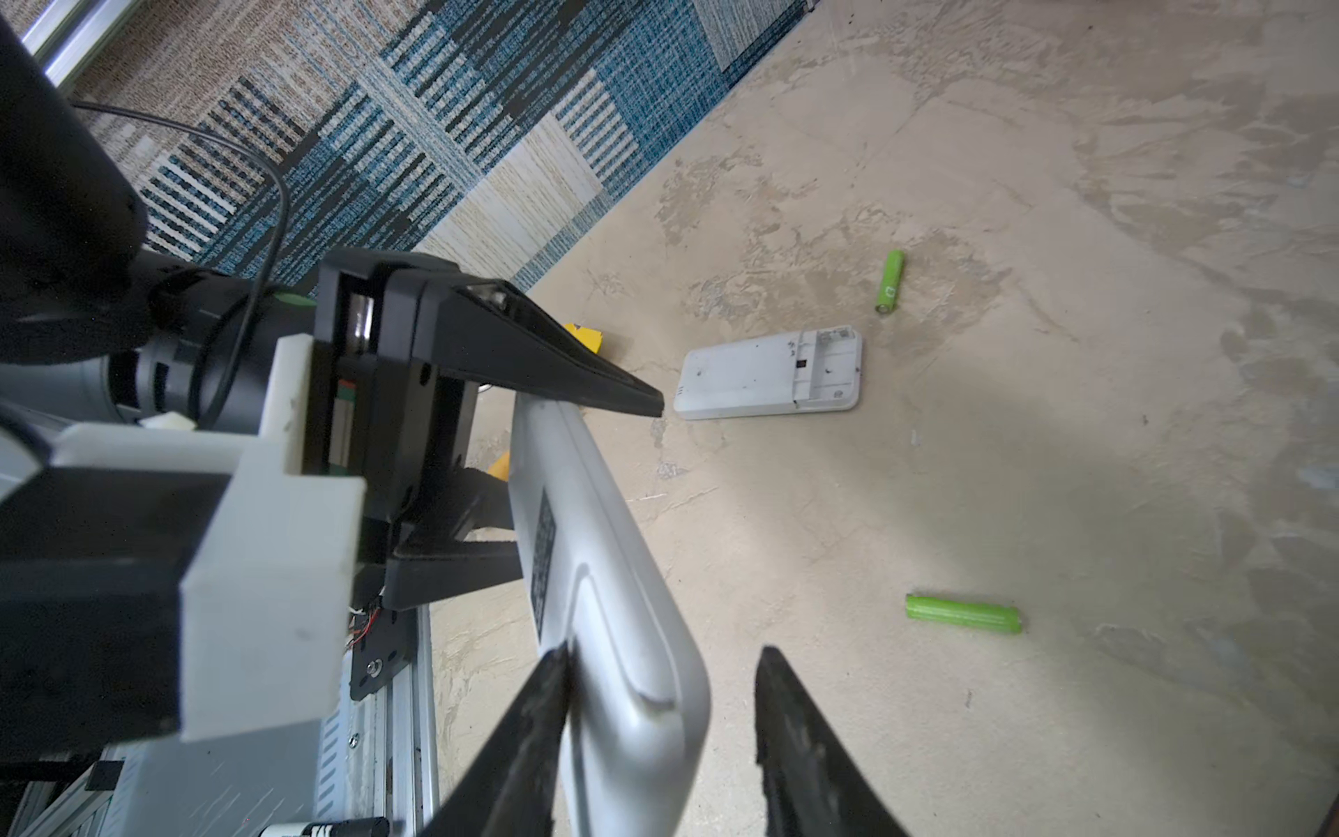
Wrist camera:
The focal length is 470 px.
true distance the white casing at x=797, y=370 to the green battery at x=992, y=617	0.16 m
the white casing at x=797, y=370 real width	0.05 m
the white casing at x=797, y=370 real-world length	0.13 m
